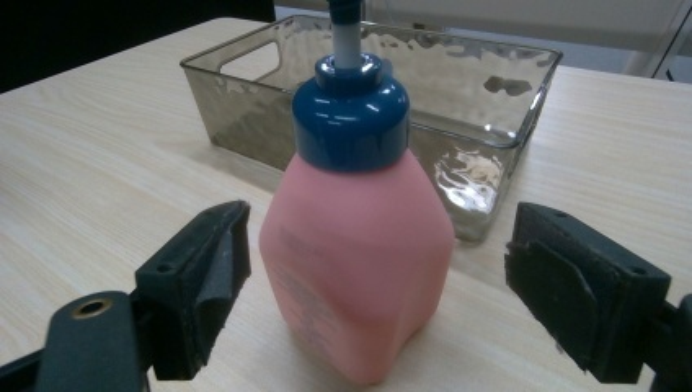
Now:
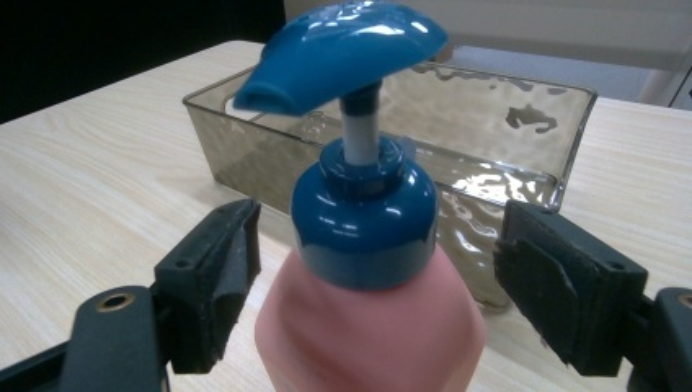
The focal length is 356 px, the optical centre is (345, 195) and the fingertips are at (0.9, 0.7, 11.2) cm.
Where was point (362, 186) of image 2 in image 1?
[349, 85]
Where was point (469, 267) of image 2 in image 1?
[446, 204]
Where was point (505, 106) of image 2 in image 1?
[483, 72]
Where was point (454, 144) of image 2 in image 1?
[435, 109]
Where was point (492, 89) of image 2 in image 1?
[471, 55]
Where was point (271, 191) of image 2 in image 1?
[267, 150]
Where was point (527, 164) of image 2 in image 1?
[502, 125]
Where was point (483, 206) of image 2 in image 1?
[456, 143]
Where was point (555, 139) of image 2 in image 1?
[527, 100]
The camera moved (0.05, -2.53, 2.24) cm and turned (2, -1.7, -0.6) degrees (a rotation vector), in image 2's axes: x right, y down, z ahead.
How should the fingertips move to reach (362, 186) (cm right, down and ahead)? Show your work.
Same point in image 1: (349, 85)
Lens distortion: small
Without the rotation = (349, 85) rotated by (-2, 1.7, 0.6) degrees = (361, 98)
Shift in y = 98 - 186 = -88 px
Pixels from centre = 98 - 195 = -97 px
Depth = (focal length × move down - pixels from centre × move ahead) / shift = (356 × (-2.53) - (-97) × 2.24) / (-88) = (-900.68 - (-217.28)) / (-88) = -683.4 / (-88) = 7.8 cm
Right of the camera = (x - centre x) × depth / focal length = (362 - 345) × 7.8 / 356 = 0.4 cm
Down from the camera = (y - centre y) × depth / focal length = (186 - 195) × 7.8 / 356 = -0.2 cm
Offset = (right, down, depth) - fingertips = (0.4, -0.2, 7.8) - (0.9, 0.7, 11.2) = (-0.5, -0.9, -3.4) cm
Would closing now pinch that exact spot? no
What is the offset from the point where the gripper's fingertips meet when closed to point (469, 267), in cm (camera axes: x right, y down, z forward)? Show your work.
Same point in image 1: (446, 204)
Lens distortion: small
Without the rotation = (446, 204) rotated by (-2, 1.7, 0.6) degrees = (458, 218)
Shift in y = 218 - 267 = -49 px
Pixels from centre = 218 - 195 = 23 px
Depth = (focal length × move down - pixels from centre × move ahead) / shift = (356 × (-2.53) - 23 × 2.24) / (-49) = (-900.68 - 51.52) / (-49) = -952.2 / (-49) = 19.4 cm
Right of the camera = (x - centre x) × depth / focal length = (469 - 345) × 19.4 / 356 = 6.8 cm
Down from the camera = (y - centre y) × depth / focal length = (267 - 195) × 19.4 / 356 = 3.9 cm
Offset = (right, down, depth) - fingertips = (6.8, 3.9, 19.4) - (0.9, 0.7, 11.2) = (5.9, 3.2, 8.2) cm
Would closing now pinch that exact spot? no
